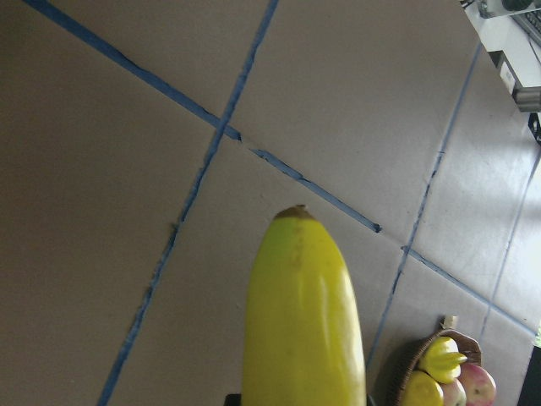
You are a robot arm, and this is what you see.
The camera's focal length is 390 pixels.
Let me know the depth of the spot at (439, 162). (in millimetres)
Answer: About 614 millimetres from the camera.
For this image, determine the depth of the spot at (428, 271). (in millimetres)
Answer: The spot at (428, 271) sits about 639 millimetres away.
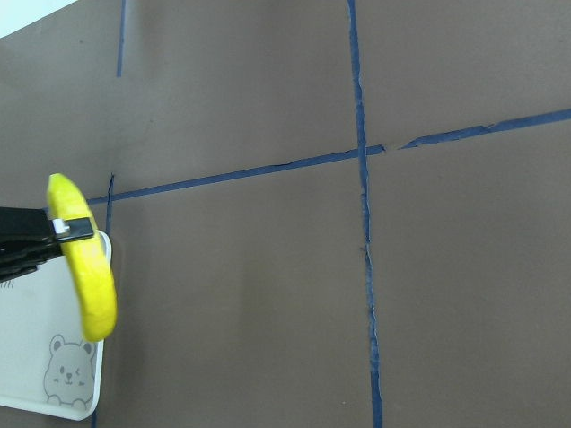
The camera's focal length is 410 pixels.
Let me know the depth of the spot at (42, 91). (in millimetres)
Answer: About 780 millimetres from the camera.
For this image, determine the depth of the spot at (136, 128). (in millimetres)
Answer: The spot at (136, 128) sits about 645 millimetres away.
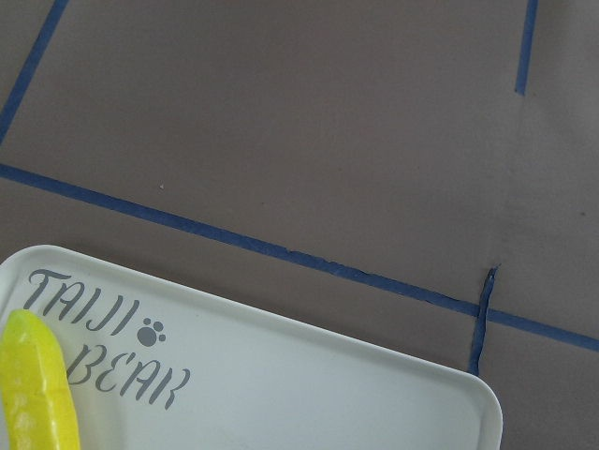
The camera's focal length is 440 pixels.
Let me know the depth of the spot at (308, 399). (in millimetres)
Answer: About 320 millimetres from the camera.
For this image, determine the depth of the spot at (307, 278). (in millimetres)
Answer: The spot at (307, 278) sits about 340 millimetres away.
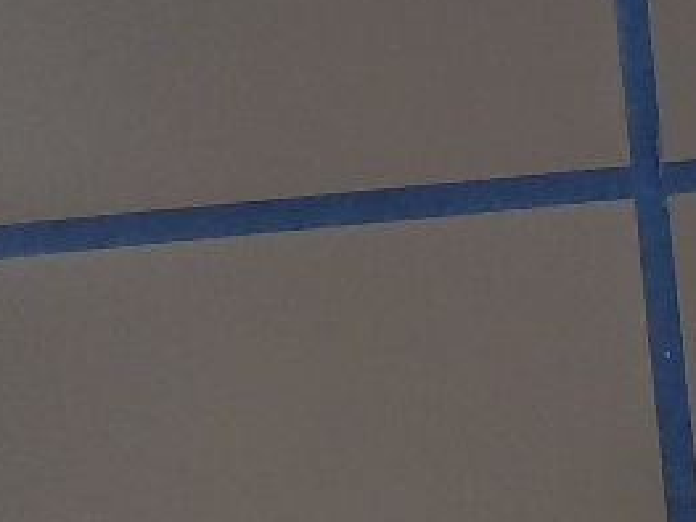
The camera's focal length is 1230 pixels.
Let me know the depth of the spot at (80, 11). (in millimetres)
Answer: About 392 millimetres from the camera.
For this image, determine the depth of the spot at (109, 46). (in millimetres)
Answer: The spot at (109, 46) sits about 389 millimetres away.
